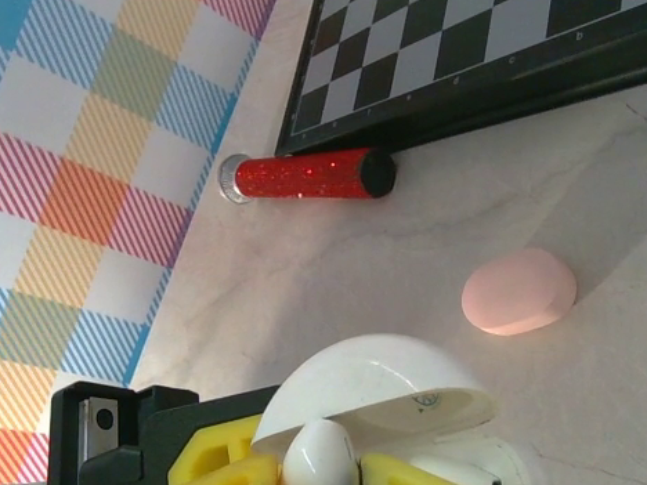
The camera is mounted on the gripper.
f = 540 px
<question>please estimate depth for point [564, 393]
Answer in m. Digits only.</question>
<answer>0.276</answer>
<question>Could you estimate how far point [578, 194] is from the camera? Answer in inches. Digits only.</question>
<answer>12.2</answer>
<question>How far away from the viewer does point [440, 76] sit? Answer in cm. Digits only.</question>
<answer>37.2</answer>
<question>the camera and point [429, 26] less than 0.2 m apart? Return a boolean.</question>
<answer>False</answer>
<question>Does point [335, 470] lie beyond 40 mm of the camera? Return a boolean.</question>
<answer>True</answer>
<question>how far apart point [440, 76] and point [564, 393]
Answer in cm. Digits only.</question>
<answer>21.6</answer>
